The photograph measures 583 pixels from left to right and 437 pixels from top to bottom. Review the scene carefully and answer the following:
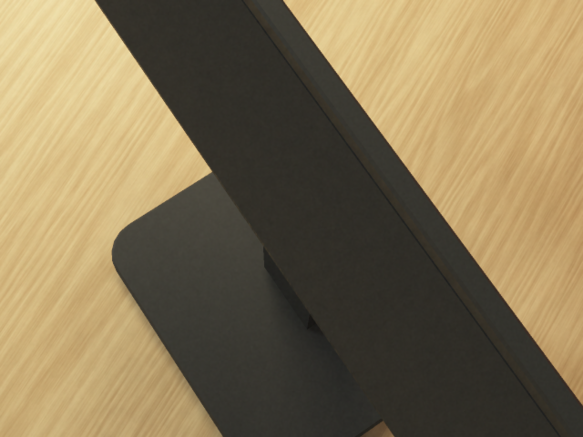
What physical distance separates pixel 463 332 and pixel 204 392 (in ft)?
1.420

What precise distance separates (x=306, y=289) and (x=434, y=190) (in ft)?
0.825

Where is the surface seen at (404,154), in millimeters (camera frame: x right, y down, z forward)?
(85, -49, 784)

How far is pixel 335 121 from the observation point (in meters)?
0.308

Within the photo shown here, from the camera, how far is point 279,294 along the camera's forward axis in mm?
744

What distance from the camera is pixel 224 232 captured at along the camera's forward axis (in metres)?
0.756

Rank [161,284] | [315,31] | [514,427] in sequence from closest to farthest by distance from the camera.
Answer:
[514,427], [161,284], [315,31]

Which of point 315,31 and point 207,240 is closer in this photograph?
point 207,240

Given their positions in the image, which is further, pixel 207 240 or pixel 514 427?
pixel 207 240

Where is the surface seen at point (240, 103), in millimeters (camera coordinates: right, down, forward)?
(-21, -47, 421)

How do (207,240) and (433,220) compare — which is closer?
(433,220)

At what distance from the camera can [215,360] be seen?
73.1 cm

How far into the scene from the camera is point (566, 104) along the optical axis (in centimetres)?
79.7

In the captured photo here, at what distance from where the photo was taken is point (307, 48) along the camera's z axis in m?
0.309

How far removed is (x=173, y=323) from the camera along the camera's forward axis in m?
0.737

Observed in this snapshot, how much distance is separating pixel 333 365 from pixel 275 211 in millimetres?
259

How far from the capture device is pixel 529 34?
0.813 metres

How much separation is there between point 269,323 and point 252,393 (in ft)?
0.167

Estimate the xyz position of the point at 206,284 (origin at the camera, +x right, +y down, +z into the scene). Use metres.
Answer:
(-0.061, 0.048, 0.745)

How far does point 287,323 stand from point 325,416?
2.78 inches

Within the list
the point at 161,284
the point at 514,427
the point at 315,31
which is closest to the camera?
the point at 514,427

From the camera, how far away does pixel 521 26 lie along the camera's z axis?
0.814 metres

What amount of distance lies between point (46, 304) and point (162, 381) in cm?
10.2
